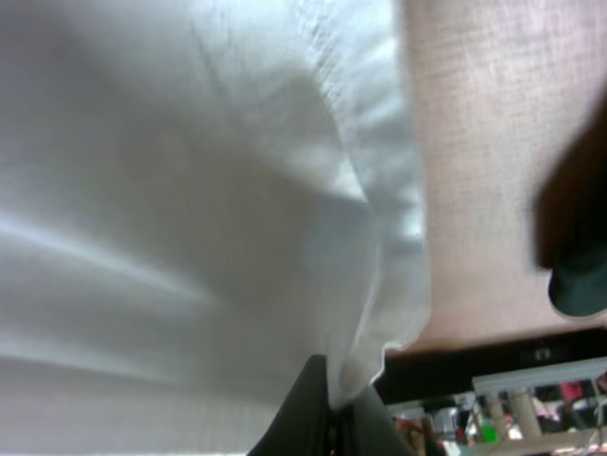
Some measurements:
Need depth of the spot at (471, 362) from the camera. Around 28.6 cm.
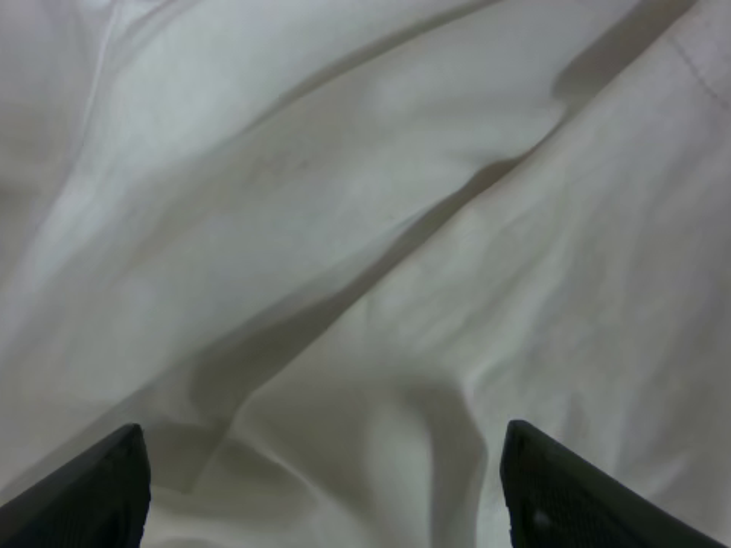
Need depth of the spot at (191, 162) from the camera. Around 12.8 cm.
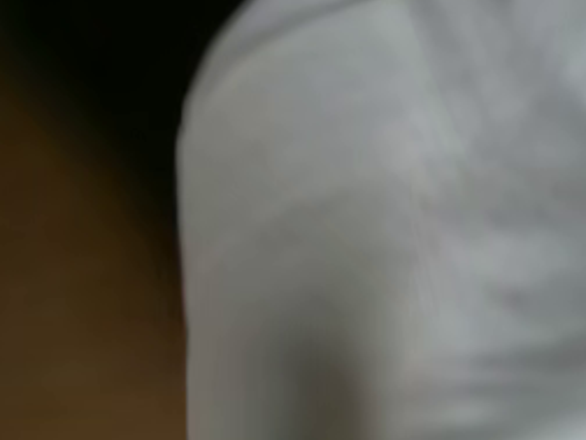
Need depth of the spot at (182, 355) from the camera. Around 27.4 cm.
